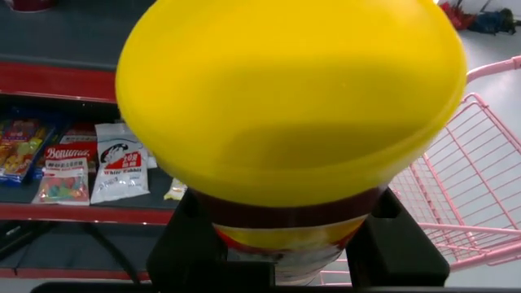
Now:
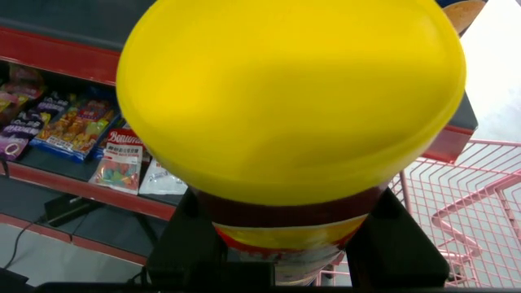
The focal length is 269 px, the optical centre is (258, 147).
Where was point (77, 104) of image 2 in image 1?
[1, 126]
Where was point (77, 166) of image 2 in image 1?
[14, 190]
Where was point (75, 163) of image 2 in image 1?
[10, 187]
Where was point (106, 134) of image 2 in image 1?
[41, 152]
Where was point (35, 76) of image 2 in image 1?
out of view
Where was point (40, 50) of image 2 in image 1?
out of view
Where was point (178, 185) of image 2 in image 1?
[130, 188]
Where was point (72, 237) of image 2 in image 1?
[17, 270]
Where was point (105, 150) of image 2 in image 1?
[45, 169]
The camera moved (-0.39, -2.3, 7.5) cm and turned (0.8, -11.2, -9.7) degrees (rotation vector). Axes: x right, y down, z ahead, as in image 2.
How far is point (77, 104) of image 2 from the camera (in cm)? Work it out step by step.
Same point in image 1: (1, 126)
Lens distortion: small
Without the rotation = (1, 126) rotated by (-0.8, 11.2, 9.7) degrees = (92, 100)
Parallax in x = 92 - 77 = 15 px
Pixels from centre = 92 - 258 = -166 px
Depth = (focal length * move right - pixels from centre * move ahead) / parallax = (269 * (-0.39) - (-166) * 7.5) / 15 = (-104.91 - (-1245)) / 15 = 1140.09 / 15 = 76.0 cm
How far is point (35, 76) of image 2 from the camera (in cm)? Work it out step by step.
Same point in image 1: out of view, so can't triangulate
Estimated depth: about 84.6 cm
